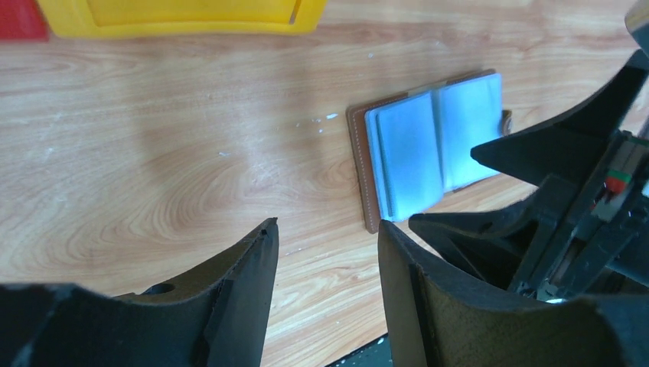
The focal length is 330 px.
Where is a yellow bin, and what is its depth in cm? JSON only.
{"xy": [79, 18], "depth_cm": 12.7}
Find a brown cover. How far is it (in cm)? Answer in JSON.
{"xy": [357, 111], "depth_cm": 24.2}
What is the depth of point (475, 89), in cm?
28.8
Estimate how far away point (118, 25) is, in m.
0.14
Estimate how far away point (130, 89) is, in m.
0.17
